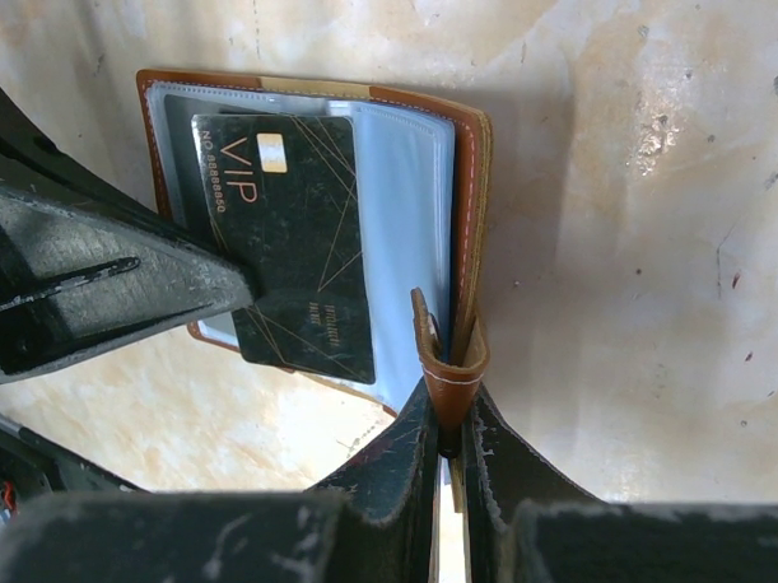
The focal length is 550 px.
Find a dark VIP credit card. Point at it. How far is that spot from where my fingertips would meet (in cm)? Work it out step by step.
Where the fingertips would meet: pixel (454, 385), depth ≈ 14.9 cm
Dark VIP credit card: pixel (275, 158), depth ≈ 16.2 cm
Ahead = object depth − fingertip depth = 16.2 − 14.9 = 1.3 cm
Right of the fingertips ≈ -5.3 cm
Down from the fingertips ≈ -6.5 cm
Straight-line distance = √(ahead² + right² + down²) = √(1.3² + (-5.3)² + (-6.5)²) = 8.5 cm
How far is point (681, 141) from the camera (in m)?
0.118
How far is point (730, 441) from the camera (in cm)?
13.7
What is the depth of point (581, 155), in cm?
13.0
